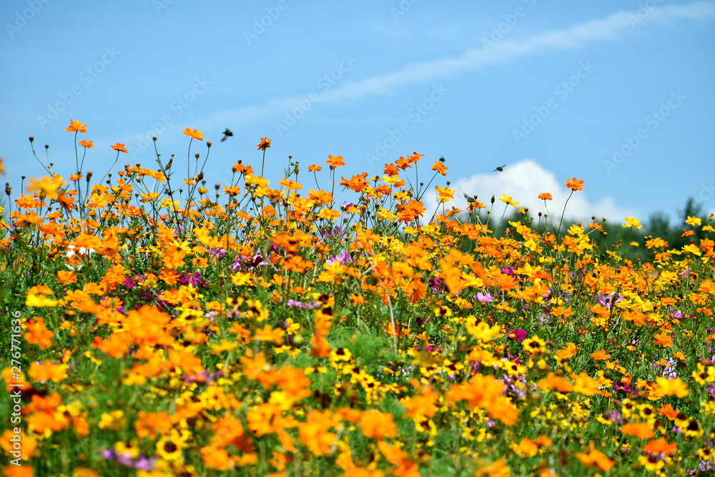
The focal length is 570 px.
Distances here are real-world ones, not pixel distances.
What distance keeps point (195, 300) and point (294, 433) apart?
4.47ft

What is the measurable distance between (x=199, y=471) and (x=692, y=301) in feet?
14.6

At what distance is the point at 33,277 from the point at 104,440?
87.8 inches

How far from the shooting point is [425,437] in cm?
251

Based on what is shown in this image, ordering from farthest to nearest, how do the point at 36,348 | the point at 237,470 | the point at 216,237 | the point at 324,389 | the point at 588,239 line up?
the point at 588,239 > the point at 216,237 > the point at 36,348 > the point at 324,389 > the point at 237,470

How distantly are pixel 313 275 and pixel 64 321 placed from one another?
4.89ft

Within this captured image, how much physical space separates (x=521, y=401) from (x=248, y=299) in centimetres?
160

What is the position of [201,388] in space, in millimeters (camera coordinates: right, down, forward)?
(-697, 670, 2531)

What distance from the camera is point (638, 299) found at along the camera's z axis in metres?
4.42

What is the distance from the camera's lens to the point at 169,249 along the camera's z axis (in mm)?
3350

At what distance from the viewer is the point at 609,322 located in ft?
14.6

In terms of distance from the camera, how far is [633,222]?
5301 mm

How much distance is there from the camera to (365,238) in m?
3.60

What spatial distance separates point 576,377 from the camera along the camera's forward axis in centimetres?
278

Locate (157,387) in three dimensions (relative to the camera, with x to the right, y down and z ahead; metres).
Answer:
(-0.86, 0.64, 2.43)

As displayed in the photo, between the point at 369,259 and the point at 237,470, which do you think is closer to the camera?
the point at 237,470

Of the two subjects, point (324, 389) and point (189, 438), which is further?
point (324, 389)

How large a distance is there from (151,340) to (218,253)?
1.87 meters

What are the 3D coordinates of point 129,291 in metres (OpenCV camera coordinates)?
(-1.51, 0.35, 3.77)

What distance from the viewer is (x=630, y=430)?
7.31 ft

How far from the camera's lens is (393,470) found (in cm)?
199

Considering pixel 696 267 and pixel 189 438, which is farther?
pixel 696 267

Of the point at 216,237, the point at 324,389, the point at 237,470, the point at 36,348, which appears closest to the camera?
the point at 237,470
